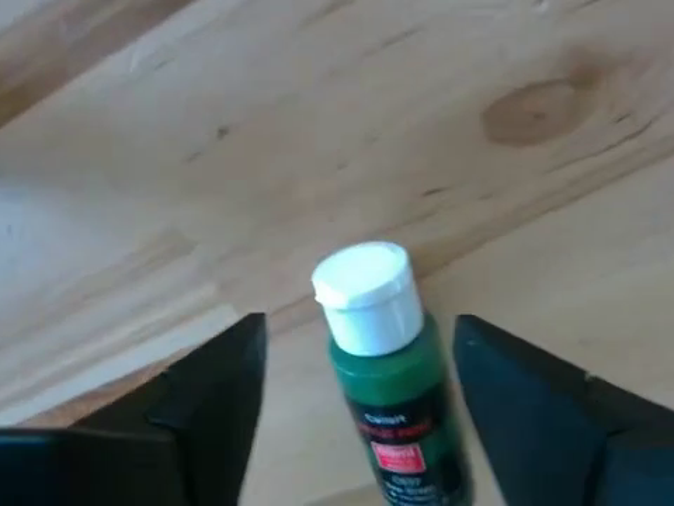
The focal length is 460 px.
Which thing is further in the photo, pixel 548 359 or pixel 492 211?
pixel 492 211

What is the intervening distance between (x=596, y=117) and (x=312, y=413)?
13.8 cm

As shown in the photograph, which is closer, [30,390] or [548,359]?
[548,359]

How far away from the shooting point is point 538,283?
5.97 inches

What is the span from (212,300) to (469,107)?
0.324 ft

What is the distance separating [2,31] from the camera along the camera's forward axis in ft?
0.365

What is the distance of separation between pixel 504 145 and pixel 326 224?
56mm

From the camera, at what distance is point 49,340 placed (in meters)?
0.157

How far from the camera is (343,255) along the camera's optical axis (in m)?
0.135

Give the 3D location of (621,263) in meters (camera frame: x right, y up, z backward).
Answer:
(0.091, -0.003, -0.149)

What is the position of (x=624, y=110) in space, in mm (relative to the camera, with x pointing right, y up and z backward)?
(78, 39, -127)

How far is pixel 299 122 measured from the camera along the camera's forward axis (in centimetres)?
12.5

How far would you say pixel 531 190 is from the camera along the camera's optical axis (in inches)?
5.38

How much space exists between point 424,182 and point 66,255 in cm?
11.5

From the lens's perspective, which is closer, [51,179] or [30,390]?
[51,179]

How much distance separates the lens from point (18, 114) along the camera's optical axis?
12.1 cm

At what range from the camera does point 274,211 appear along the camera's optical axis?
137mm
